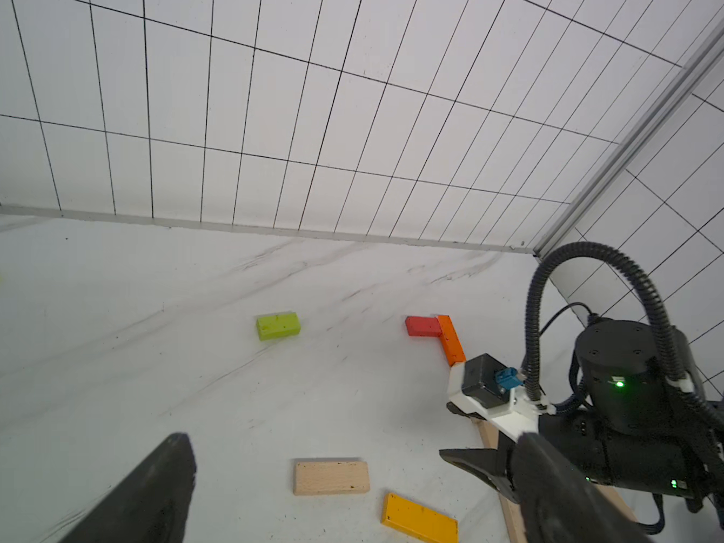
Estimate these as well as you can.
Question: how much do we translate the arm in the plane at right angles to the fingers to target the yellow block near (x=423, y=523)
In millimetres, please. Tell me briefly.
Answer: Approximately 88mm right and 372mm down.

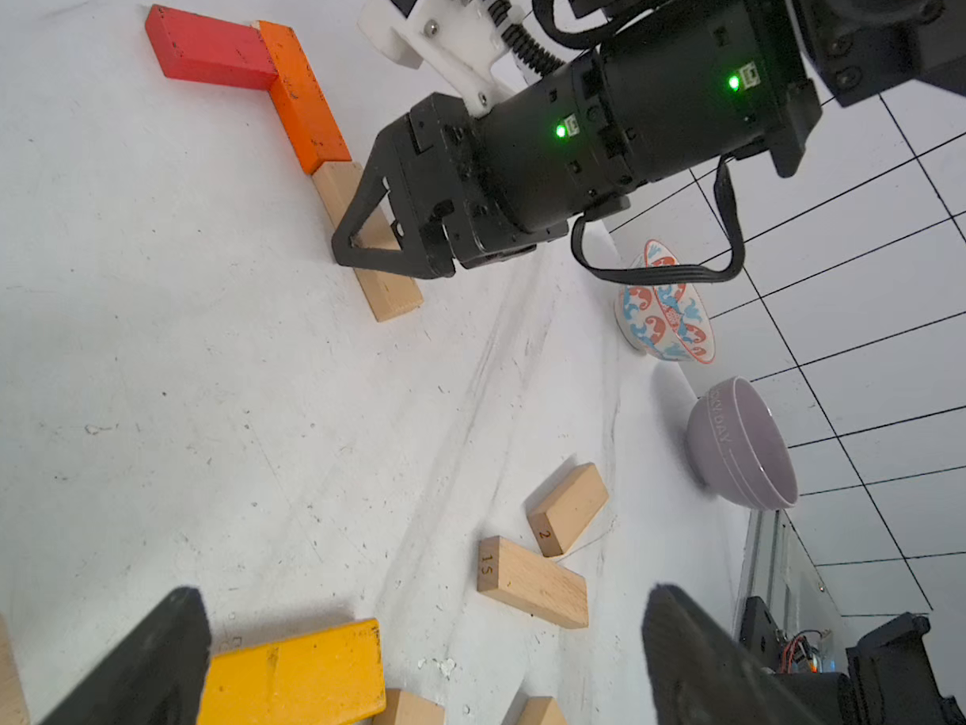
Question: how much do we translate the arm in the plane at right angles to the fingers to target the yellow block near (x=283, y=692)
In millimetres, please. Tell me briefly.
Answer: Approximately 43mm left and 100mm down.

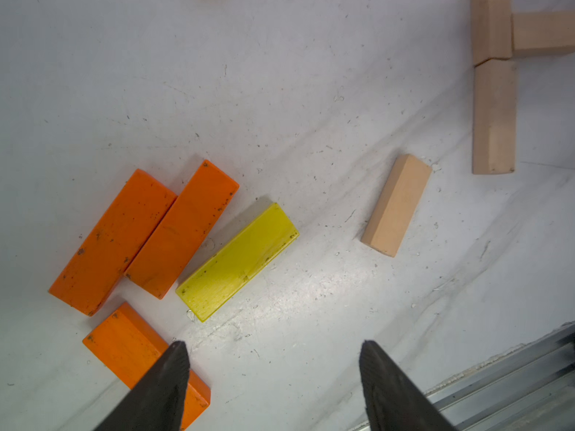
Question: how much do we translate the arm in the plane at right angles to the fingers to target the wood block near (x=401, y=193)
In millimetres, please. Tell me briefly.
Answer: Approximately 104mm right and 12mm up.

